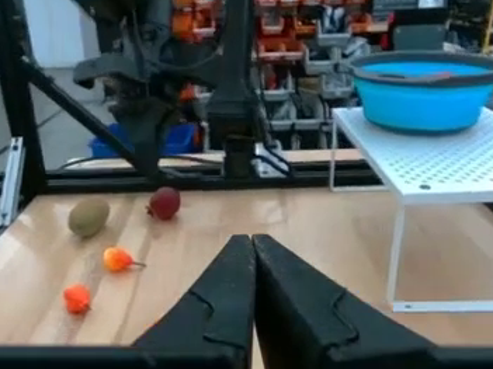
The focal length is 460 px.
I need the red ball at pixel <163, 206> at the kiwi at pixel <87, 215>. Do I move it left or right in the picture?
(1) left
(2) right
1
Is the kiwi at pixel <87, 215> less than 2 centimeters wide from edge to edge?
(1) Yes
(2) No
2
